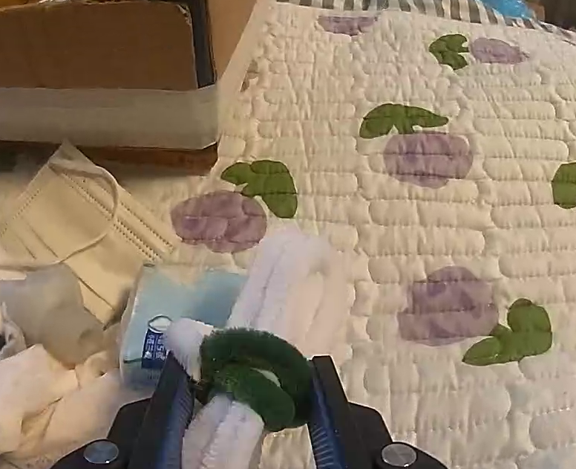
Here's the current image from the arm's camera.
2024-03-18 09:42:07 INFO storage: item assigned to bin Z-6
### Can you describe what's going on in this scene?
A gripper is holding a fuzzy white piece with a fuzzy band wrapped around it, above a quilted bedspread with a patterned design. A cardboard box, a pleated face mask and a light blue item with a label are on the left.

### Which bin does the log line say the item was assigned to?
Bin Z-6

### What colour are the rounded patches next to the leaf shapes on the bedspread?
The rounded patches are purple.

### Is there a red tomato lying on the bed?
No, there is no red tomato in view.

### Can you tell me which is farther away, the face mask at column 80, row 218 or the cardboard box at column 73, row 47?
The face mask.

